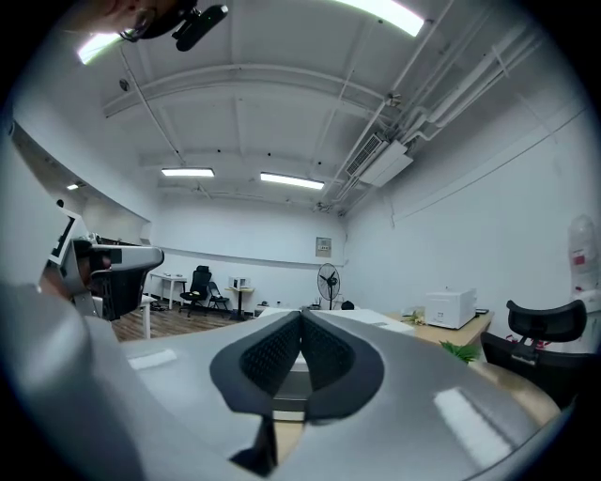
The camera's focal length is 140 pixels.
- deeper of the spot at pixel (269,212) and the spot at pixel (322,136): The spot at pixel (269,212).
- the spot at pixel (353,217) camera range: 3.83 m.
- distance from camera to the spot at pixel (313,249): 3.95 m.
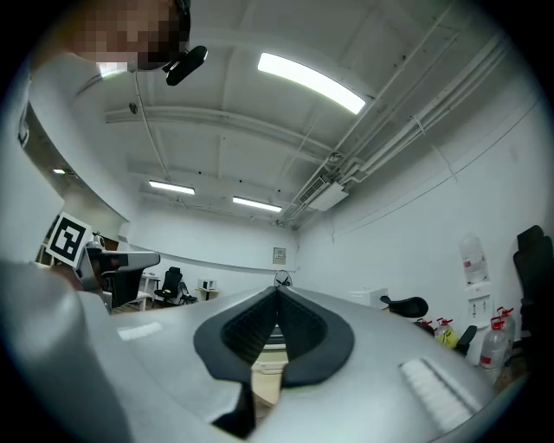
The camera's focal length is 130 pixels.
- deeper of the spot at pixel (330,255) and the spot at pixel (269,136): The spot at pixel (330,255).
- the spot at pixel (254,278) camera range: 3.94 m.
- distance from camera to the spot at pixel (219,276): 3.60 m.
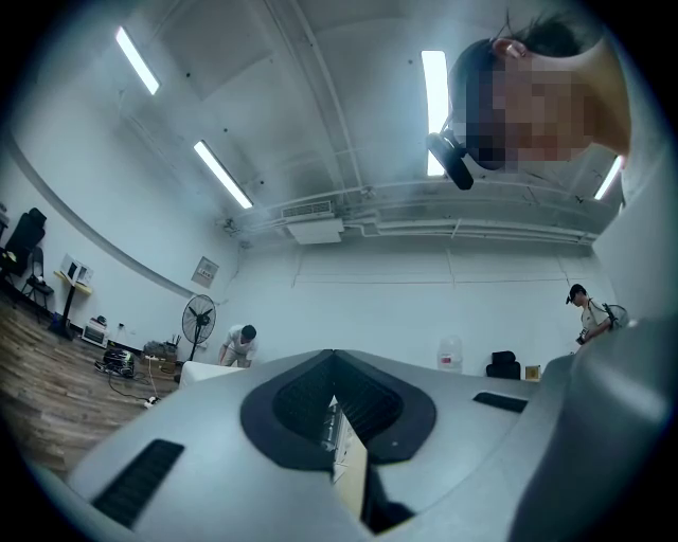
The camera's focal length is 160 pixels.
- deeper of the spot at pixel (285,284) and the spot at pixel (464,343): The spot at pixel (285,284).
- the spot at pixel (386,265) camera range: 2.57 m.
- distance from camera to the spot at pixel (410,276): 2.35 m.
